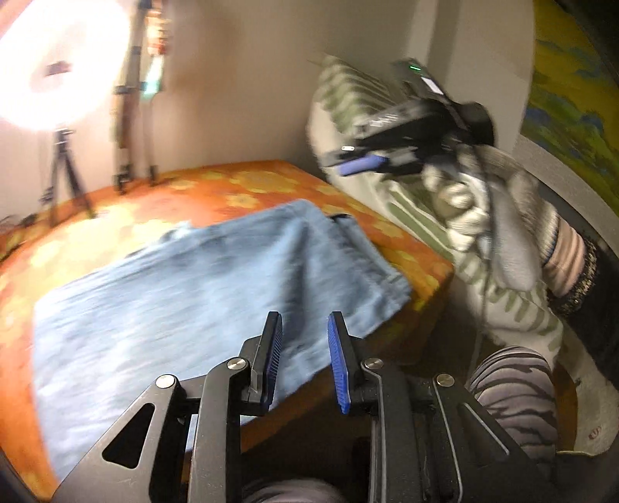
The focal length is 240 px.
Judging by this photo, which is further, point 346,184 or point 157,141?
point 346,184

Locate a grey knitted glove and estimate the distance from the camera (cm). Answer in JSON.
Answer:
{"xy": [499, 217], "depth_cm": 16.7}

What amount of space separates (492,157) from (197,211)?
0.48 metres

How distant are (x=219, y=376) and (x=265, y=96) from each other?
0.75 meters

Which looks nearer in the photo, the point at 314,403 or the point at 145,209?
the point at 314,403

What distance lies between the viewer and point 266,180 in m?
0.62

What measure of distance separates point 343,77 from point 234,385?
81.3cm

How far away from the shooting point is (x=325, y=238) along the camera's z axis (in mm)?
350

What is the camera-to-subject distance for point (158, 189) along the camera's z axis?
0.47m

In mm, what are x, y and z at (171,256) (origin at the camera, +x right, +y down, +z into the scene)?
(-191, -4, 295)

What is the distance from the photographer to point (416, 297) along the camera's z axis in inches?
13.54

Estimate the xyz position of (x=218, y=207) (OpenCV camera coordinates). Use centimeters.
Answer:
(-18.6, -10.5, 45.6)

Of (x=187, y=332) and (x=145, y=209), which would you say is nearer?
(x=187, y=332)

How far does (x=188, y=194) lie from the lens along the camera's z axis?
1.562 ft

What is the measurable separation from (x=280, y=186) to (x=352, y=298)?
417 millimetres

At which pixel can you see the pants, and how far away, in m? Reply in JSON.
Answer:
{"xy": [201, 286], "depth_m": 0.263}

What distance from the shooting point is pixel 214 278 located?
0.27 meters

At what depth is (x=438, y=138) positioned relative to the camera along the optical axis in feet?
0.57

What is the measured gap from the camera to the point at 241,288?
0.848 ft
